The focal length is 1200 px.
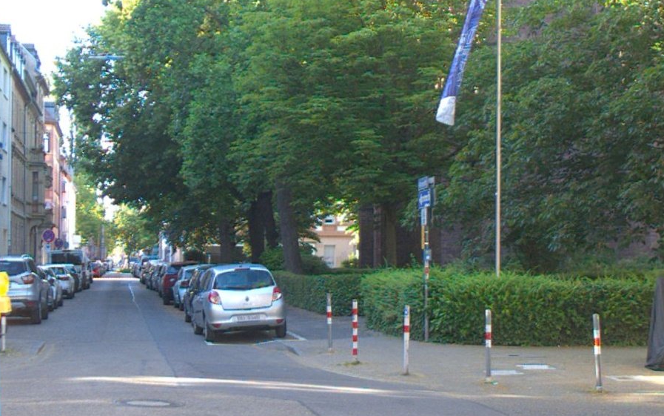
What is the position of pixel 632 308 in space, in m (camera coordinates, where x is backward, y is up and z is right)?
(-21.86, -1.72, 5.40)

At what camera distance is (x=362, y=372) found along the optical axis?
17.9 metres

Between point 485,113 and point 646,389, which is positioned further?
point 485,113

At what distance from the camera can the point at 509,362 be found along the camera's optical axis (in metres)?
18.6

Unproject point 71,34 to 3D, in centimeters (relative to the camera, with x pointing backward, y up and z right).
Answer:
(-6193, 860, -1358)

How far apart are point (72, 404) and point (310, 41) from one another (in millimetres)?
22553

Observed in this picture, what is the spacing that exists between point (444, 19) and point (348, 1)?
114 inches

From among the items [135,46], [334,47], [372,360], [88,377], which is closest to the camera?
[88,377]

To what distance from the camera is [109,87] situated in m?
60.5

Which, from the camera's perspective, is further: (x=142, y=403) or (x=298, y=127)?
(x=298, y=127)

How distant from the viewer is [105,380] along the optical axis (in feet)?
47.9

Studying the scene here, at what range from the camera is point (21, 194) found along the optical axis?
77067 millimetres

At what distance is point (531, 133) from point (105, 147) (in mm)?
43495

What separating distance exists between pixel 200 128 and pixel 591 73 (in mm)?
14674

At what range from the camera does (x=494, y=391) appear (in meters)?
15.8

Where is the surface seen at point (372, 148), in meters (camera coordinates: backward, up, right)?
(-31.81, 1.49, 1.07)

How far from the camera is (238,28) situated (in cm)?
4050

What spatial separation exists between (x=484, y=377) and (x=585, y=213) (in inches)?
395

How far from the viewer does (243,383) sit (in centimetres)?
1475

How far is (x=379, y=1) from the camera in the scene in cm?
3290

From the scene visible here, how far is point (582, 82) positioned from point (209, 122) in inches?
529

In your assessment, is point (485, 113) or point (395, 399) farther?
point (485, 113)

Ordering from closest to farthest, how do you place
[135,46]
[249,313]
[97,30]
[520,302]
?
1. [520,302]
2. [249,313]
3. [135,46]
4. [97,30]
